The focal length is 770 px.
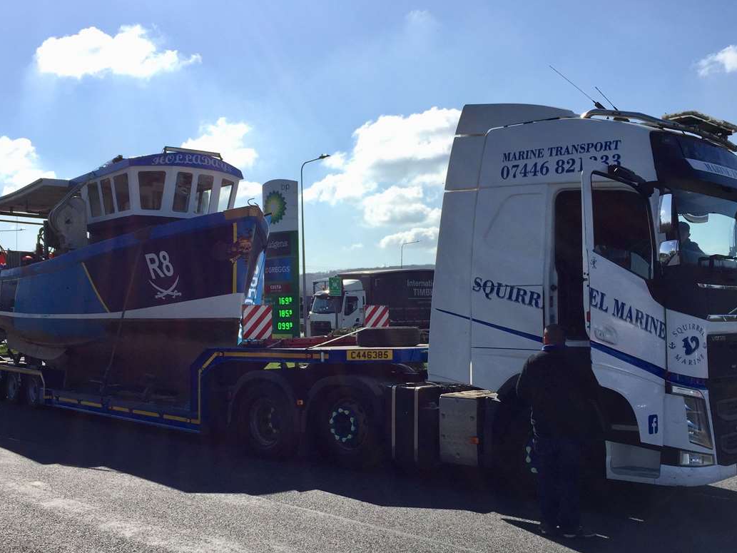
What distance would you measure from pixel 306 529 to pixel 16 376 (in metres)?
11.3

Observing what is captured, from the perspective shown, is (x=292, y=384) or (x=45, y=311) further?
(x=45, y=311)

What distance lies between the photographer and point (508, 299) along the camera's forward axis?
7362 mm

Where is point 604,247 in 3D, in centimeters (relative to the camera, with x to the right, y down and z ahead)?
(199, -24, 663)

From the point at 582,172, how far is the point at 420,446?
10.4ft

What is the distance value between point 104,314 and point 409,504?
8119 millimetres

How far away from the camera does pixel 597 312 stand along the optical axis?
21.4 ft

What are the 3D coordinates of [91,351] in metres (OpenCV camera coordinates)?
(-5.29, 1.43, 14.43)

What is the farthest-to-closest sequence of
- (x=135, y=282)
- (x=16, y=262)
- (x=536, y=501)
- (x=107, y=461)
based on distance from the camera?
(x=16, y=262), (x=135, y=282), (x=107, y=461), (x=536, y=501)

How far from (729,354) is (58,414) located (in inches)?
465

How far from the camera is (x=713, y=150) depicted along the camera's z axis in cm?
720

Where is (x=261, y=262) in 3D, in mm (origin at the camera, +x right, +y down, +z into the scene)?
(-1851, -231, 13227)

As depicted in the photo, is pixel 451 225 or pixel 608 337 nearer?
pixel 608 337

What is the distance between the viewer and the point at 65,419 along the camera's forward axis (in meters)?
13.4

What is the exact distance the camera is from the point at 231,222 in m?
11.9

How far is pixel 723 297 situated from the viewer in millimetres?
6565

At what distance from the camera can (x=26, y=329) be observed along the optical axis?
1549cm

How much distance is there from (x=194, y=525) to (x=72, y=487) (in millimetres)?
2167

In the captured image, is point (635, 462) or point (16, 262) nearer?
point (635, 462)

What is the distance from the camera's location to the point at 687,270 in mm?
6389

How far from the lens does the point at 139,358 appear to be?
1358cm

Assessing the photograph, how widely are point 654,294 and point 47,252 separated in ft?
42.7

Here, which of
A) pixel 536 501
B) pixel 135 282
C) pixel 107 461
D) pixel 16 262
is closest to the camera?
pixel 536 501
